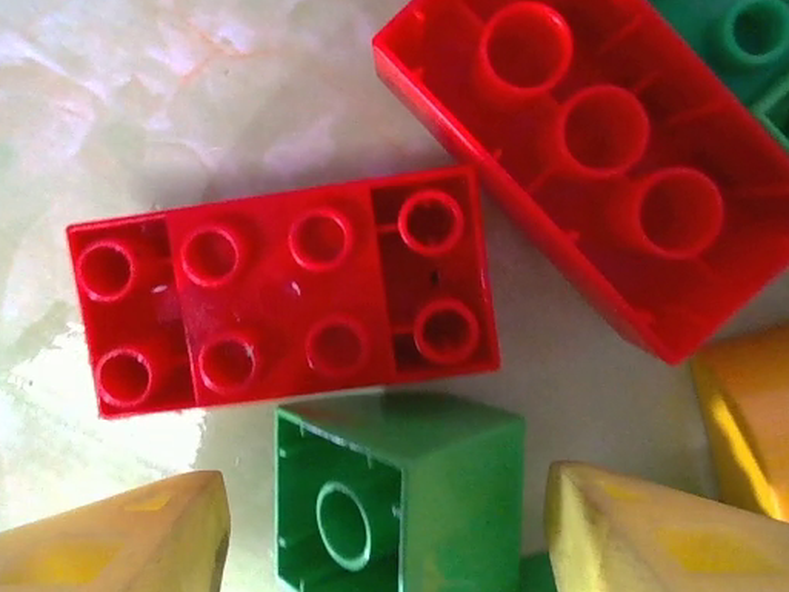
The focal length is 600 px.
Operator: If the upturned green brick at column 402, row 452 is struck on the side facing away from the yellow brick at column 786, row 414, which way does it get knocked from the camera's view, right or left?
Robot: right
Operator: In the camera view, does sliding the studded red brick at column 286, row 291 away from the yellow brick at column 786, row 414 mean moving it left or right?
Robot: left
